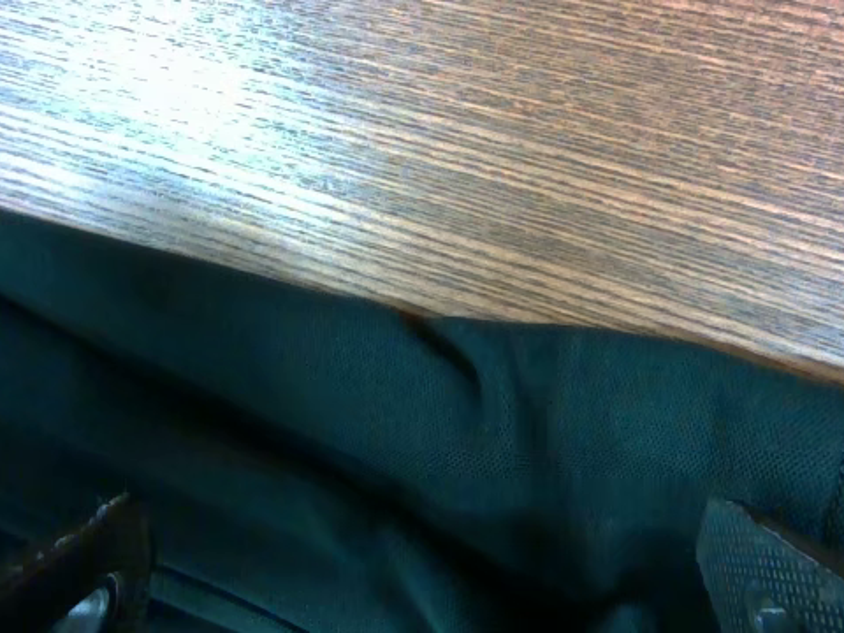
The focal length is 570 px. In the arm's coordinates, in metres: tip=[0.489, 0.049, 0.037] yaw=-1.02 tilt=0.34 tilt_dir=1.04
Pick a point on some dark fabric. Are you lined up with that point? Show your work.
Dark fabric: pixel (403, 473)
Going straight down, the gripper lands at: (469, 438)
Error right in the picture ≈ -0.016 m
Error up in the picture ≈ -0.011 m
Picture right, in the arm's axes = (cos(yaw), sin(yaw)) = (cos(-1.02), sin(-1.02)) = (0.523, -0.852)
Picture up, in the arm's axes = (-sin(yaw), cos(yaw)) = (0.852, 0.523)
Move = error right × picture right + error up × picture up = -0.016 × (0.523, -0.852) + (-0.011) × (0.852, 0.523) = (-0.018, 0.008) m
Target = tip + move = (0.489, 0.049) + (-0.018, 0.008) = (0.471, 0.057) m
Length of the move = √((-0.018)² + 0.008²) = 0.01970 m
Lined up (within 0.02 m)? 0.01970 < 0.02, so yes
